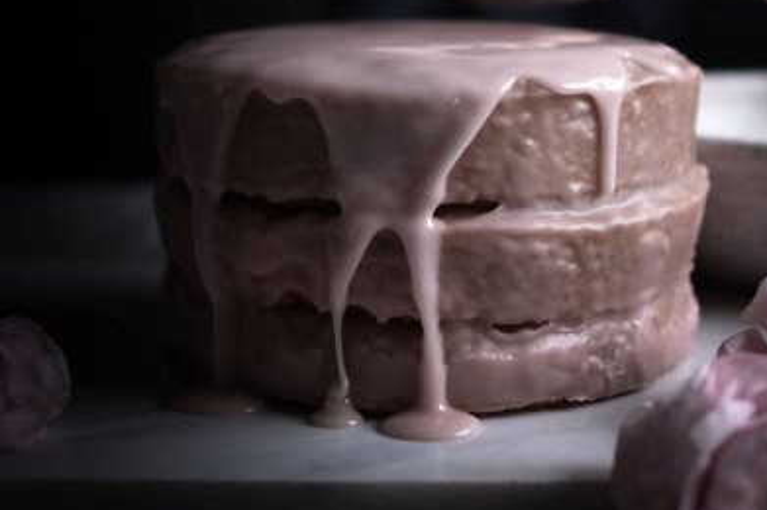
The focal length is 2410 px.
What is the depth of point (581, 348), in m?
0.719
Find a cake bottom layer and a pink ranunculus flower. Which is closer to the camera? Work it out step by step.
Cake bottom layer: at (465, 344), depth ~ 70.7 cm
Pink ranunculus flower: at (752, 487), depth ~ 59.4 cm
Comparison: 59.4 < 70.7
Answer: pink ranunculus flower
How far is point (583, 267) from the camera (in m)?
0.712
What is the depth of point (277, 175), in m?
0.703
